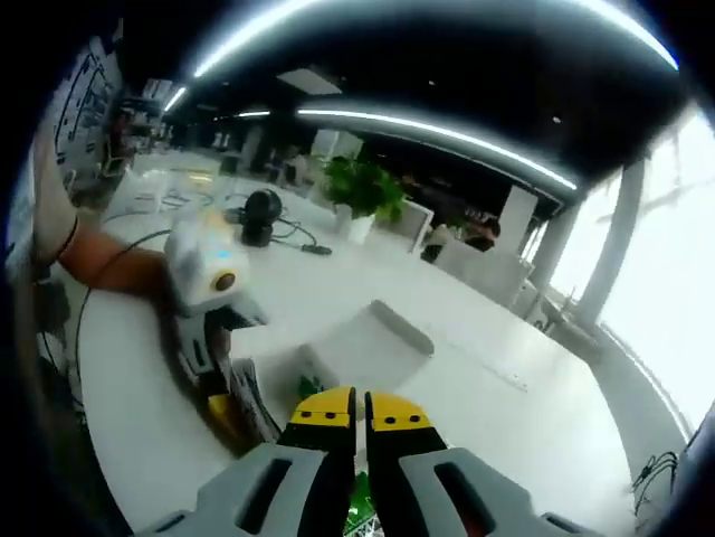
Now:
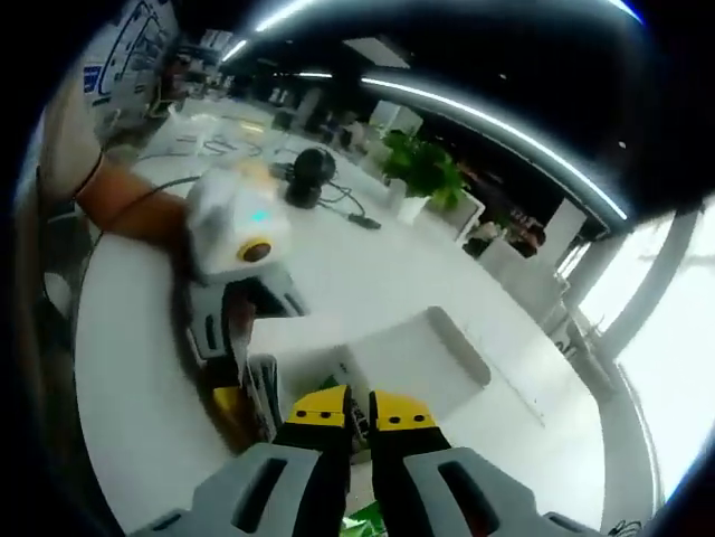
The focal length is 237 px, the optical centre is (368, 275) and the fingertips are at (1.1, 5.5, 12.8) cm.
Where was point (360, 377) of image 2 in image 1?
[325, 370]
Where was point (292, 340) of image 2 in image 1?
[264, 345]
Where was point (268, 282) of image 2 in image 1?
[238, 308]
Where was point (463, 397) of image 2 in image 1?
[413, 369]
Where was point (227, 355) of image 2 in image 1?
[214, 369]
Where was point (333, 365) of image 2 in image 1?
[300, 361]
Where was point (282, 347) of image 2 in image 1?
[257, 351]
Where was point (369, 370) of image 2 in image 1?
[333, 364]
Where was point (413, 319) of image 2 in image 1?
[360, 316]
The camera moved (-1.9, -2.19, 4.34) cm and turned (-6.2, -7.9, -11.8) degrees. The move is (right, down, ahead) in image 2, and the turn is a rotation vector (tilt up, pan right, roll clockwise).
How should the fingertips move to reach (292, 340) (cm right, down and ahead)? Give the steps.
Same point in image 1: (264, 345)
Lens distortion: small
With the camera's turn undone = (264, 345) rotated by (6.2, 7.9, 11.8) degrees = (294, 298)
Shift in y = 298 - 340 = -42 px
Pixels from centre = 298 - 275 = 23 px
Depth = (focal length * move down - pixels from centre * move ahead) / shift = (237 * (-2.19) - 23 * 4.34) / (-42) = (-519.03 - 99.82) / (-42) = -618.85 / (-42) = 14.7 cm
Right of the camera ~ -5.1 cm
Down from the camera ~ 4.3 cm
Offset = (right, down, depth) - fingertips = (-5.1, 4.3, 14.7) - (1.1, 5.5, 12.8) = (-6.2, -1.2, 1.9) cm
Between the fingers? no
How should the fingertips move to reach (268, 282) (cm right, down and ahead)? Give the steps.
Same point in image 1: (238, 308)
Lens distortion: noticeable, but triangulation still works here
With the camera's turn undone = (238, 308) rotated by (6.2, 7.9, 11.8) degrees = (277, 259)
Shift in y = 259 - 282 = -23 px
Pixels from centre = 259 - 275 = -16 px
Depth = (focal length * move down - pixels from centre * move ahead) / shift = (237 * (-2.19) - (-16) * 4.34) / (-23) = (-519.03 - (-69.44)) / (-23) = -449.59 / (-23) = 19.5 cm
Right of the camera ~ -8.9 cm
Down from the camera ~ 0.6 cm
Offset = (right, down, depth) - fingertips = (-8.9, 0.6, 19.5) - (1.1, 5.5, 12.8) = (-10.0, -4.9, 6.7) cm
Between the fingers? no
